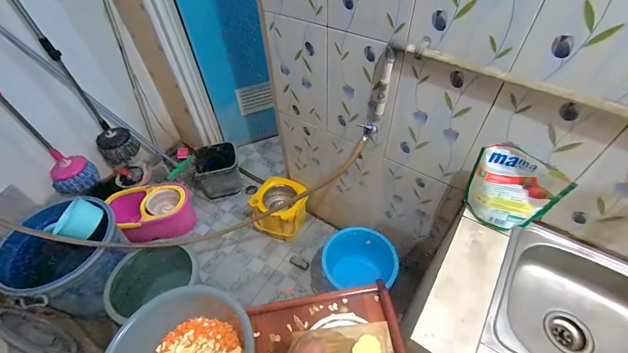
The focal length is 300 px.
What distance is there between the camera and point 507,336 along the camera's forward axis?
680mm

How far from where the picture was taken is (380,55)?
0.831m

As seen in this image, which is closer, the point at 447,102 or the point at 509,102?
the point at 509,102

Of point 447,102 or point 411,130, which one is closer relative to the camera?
point 447,102

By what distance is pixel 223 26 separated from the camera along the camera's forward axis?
164.6 cm

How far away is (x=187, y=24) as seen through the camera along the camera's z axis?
4.981 feet

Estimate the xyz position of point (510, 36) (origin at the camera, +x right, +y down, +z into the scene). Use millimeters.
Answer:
(408, -290, 623)

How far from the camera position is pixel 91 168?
4.867 ft

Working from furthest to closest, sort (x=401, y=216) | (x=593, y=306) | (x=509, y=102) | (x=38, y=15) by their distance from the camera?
(x=38, y=15)
(x=401, y=216)
(x=593, y=306)
(x=509, y=102)

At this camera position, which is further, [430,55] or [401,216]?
[401,216]

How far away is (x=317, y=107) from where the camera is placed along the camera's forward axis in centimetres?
113.8

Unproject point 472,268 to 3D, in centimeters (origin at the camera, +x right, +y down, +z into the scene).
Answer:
(41.2, 24.0, 78.0)

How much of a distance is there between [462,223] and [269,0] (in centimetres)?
89.5

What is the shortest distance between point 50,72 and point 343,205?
178.5 centimetres

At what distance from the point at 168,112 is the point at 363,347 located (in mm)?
1948

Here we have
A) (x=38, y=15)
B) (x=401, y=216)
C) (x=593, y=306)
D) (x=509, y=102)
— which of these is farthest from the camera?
(x=38, y=15)

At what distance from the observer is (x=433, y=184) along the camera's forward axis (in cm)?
102.0

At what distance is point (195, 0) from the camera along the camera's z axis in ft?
4.878

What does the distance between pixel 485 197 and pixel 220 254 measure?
4.191 feet

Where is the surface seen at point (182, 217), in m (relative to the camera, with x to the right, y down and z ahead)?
(-0.767, 0.241, 1.759)

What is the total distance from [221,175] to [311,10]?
1162mm

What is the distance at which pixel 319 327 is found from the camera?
0.608 metres

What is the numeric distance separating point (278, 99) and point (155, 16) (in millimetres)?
771
